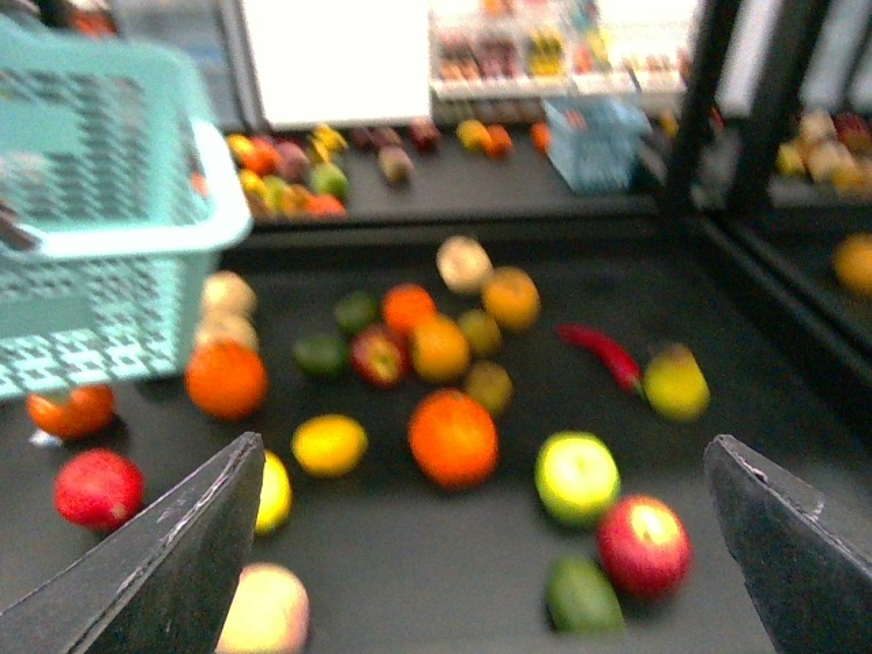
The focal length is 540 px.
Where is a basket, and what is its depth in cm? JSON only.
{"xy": [119, 187], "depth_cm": 58.5}
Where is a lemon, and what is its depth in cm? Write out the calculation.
Location: (329, 443)
Opposite edges: (292, 445), (367, 445)
Size in the image = 367 - 292 = 75 px
True size ~ 8.6 cm
Depth = focal length * true size / size in the image = 540 * 8.6 / 75 = 61.9 cm
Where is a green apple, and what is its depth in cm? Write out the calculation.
Location: (577, 470)
Opposite edges: (577, 432), (577, 526)
Size in the image = 526 - 432 = 94 px
True size ~ 10.0 cm
Depth = focal length * true size / size in the image = 540 * 10.0 / 94 = 57.4 cm
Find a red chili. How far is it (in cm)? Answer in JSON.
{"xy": [606, 348], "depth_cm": 80.1}
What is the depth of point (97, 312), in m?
0.43
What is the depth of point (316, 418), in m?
0.71
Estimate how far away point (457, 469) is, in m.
0.59
